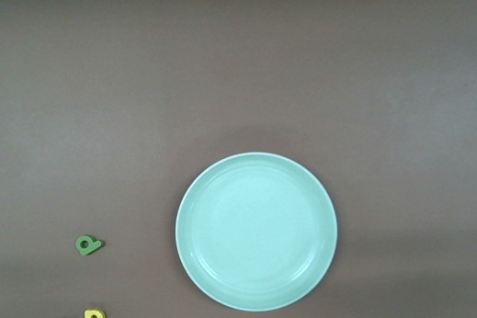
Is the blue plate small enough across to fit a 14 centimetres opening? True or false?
False.
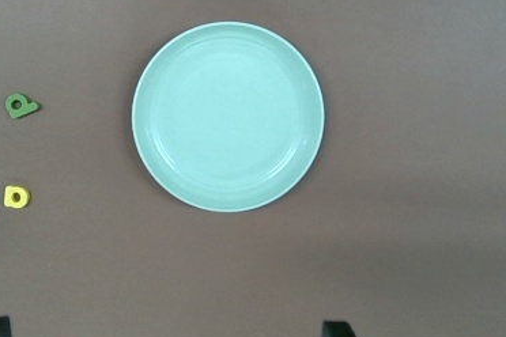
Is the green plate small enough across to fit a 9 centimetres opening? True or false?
False.
